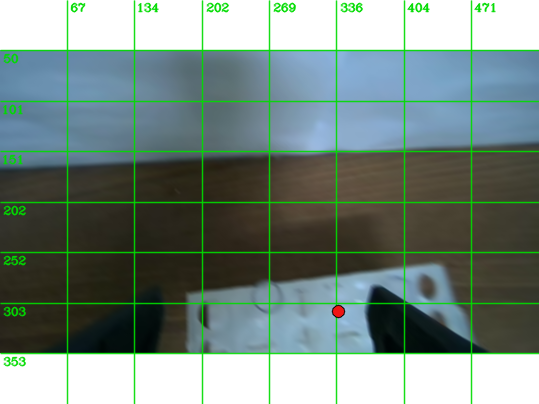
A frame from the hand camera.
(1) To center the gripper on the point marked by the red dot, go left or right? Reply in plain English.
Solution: The answer is right.
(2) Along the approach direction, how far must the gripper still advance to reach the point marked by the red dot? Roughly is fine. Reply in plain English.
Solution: About 58mm along the axis.
